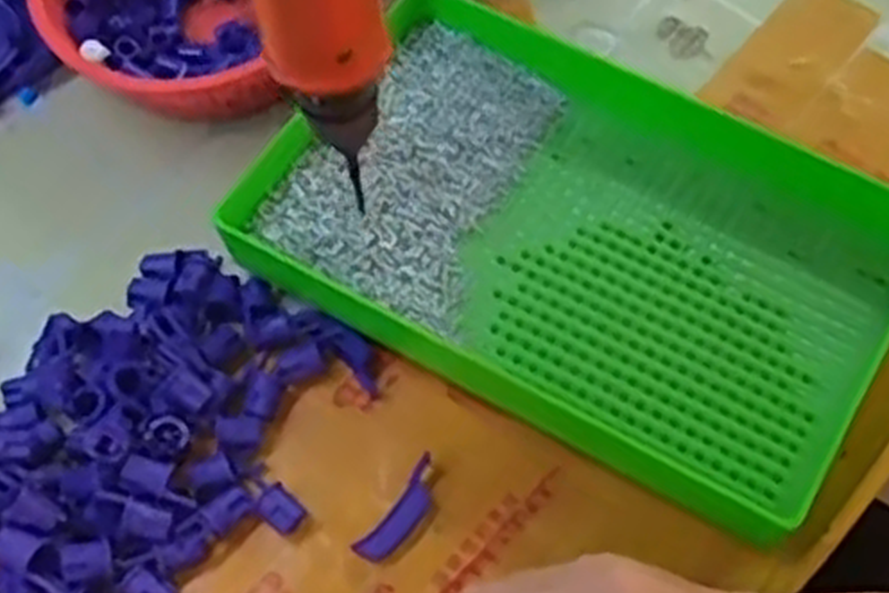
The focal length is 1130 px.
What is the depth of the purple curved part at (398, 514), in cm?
40.7
